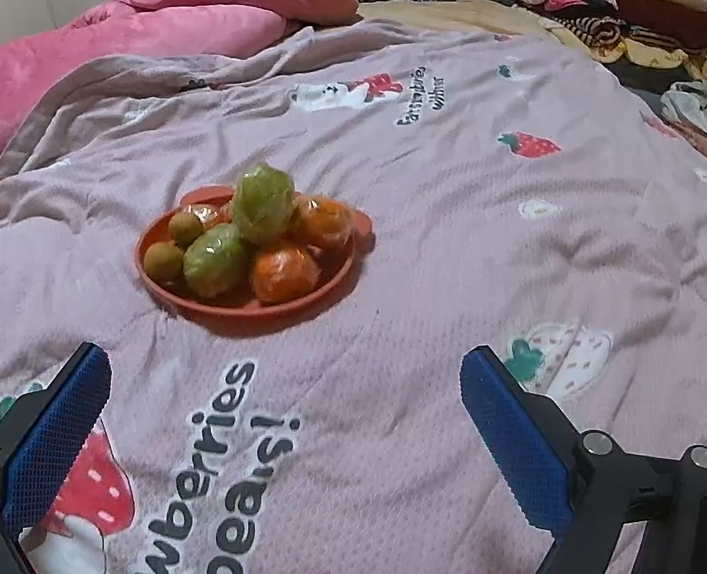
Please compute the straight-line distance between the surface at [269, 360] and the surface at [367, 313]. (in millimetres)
62

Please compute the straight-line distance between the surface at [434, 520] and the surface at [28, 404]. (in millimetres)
161

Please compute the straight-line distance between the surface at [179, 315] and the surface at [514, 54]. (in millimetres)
781

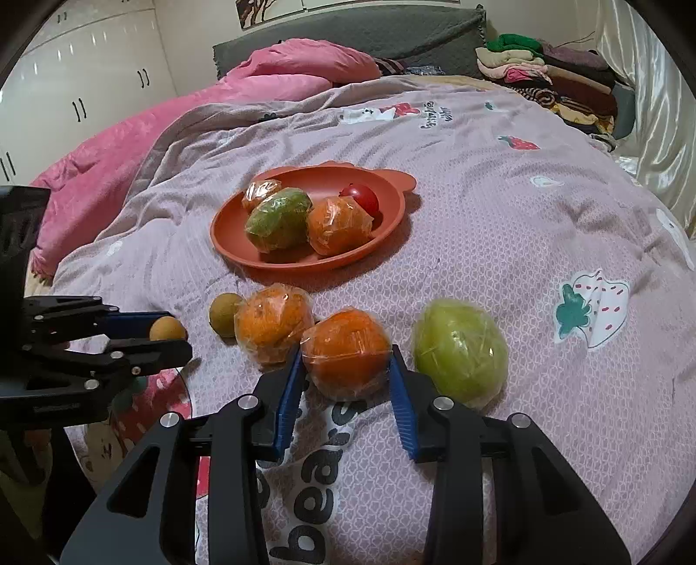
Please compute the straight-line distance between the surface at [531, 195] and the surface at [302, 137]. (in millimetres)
306

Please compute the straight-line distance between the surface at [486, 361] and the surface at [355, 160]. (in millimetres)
243

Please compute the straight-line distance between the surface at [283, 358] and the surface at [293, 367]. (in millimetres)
30

